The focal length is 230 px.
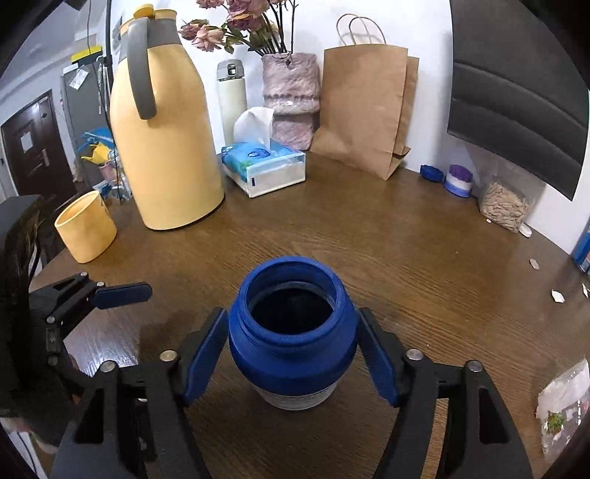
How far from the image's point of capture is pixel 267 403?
0.131 m

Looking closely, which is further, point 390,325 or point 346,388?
point 390,325

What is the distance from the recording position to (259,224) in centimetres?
28.1

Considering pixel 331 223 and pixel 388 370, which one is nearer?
pixel 388 370

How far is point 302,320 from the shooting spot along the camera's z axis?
12.2cm

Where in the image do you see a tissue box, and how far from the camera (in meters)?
(266, 165), 0.311 meters

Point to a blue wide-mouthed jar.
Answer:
[292,333]

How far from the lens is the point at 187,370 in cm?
6.7

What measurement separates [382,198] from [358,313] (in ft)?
0.885

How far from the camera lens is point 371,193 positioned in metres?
0.336

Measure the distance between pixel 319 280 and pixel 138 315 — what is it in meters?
0.195

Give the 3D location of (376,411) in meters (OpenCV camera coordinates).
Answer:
(0.059, 0.114, 0.121)

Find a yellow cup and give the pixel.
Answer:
[86, 228]

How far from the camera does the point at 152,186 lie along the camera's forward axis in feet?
0.776

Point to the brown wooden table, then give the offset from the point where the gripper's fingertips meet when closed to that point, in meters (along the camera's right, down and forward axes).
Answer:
(405, 251), offset (0.129, -0.035, 0.109)

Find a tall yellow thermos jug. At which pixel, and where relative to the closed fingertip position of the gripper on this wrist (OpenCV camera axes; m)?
(162, 140), offset (-0.149, -0.162, 0.076)

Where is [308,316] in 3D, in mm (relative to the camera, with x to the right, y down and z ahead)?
(9, 36, 119)

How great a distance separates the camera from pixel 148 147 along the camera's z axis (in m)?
0.203

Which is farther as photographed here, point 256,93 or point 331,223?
point 256,93

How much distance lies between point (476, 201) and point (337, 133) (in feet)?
1.055

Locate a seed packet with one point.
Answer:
(505, 200)

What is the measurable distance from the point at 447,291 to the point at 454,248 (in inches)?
3.13

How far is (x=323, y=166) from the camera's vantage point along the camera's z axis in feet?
1.359
